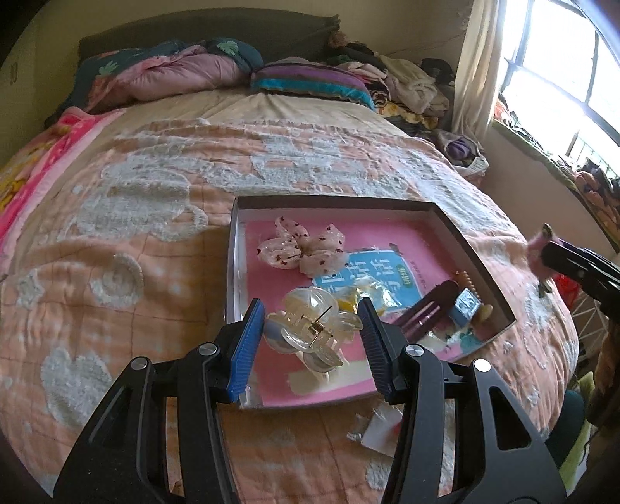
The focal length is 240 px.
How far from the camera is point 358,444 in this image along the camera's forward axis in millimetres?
137

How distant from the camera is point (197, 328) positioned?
185 mm

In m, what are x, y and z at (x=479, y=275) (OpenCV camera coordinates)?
(0.226, 0.037, 0.259)

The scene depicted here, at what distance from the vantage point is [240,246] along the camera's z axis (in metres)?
0.257

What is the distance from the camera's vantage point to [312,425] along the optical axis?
0.478 ft

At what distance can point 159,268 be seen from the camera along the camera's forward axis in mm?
208

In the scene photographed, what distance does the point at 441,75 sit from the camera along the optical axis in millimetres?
1384

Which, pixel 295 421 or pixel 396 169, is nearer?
pixel 295 421

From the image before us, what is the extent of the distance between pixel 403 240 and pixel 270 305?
8.05 inches

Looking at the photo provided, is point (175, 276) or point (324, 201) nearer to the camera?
point (175, 276)

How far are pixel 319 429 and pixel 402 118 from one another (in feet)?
5.910

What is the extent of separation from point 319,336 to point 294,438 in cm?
10.1

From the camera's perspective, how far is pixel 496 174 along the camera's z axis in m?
1.311

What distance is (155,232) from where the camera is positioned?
25.0 cm

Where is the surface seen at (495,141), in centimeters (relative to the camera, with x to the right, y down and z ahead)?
(138.0, -78.3, 123.8)

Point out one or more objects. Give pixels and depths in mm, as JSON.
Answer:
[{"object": "bed", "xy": [136, 240], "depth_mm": 234}, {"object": "shallow pink-lined box", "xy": [468, 251], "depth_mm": 281}, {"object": "blue card", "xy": [368, 277], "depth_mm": 249}, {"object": "fabric bow", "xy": [300, 252], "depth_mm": 236}]

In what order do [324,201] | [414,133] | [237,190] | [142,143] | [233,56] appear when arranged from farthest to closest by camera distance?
[414,133]
[233,56]
[142,143]
[237,190]
[324,201]

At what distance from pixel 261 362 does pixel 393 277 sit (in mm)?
171
